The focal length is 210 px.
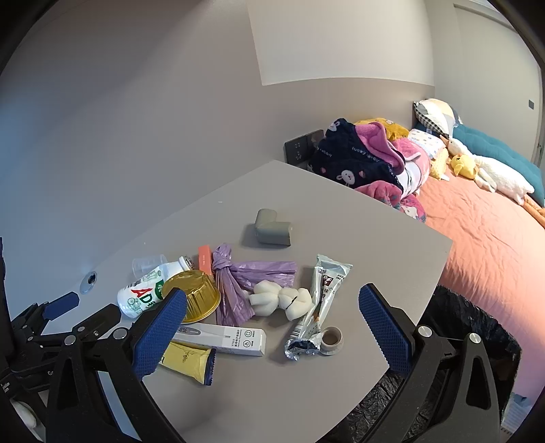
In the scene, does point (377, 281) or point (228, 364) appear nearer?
point (228, 364)

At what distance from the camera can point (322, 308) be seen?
8.83 inches

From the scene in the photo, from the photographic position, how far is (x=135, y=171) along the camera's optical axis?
344 mm

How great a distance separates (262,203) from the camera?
42.5 cm

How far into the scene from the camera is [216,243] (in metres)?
0.36

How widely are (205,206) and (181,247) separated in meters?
0.12

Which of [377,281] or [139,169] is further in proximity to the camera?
[139,169]

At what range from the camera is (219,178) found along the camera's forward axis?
49.2 centimetres

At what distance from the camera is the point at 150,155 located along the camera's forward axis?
0.35 meters

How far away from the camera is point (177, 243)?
372mm

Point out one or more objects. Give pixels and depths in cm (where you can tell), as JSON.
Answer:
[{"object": "thermometer box", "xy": [225, 337], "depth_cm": 20.5}, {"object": "black-lined bin", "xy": [470, 327]}, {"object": "small tape roll", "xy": [332, 339], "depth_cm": 19.6}, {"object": "bed", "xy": [494, 239]}, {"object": "grey L-shaped block", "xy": [273, 227], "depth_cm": 32.0}]

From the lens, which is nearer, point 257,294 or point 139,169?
point 257,294

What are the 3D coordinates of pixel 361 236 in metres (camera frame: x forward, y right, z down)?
(0.321, 0.142, 0.012)

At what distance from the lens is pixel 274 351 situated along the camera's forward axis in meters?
0.21

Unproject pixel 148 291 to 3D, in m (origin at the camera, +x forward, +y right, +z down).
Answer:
(0.253, -0.183, 0.090)

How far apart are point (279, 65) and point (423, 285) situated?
1.893 ft

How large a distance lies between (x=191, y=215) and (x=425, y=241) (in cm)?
46.5

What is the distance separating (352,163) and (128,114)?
54.6cm
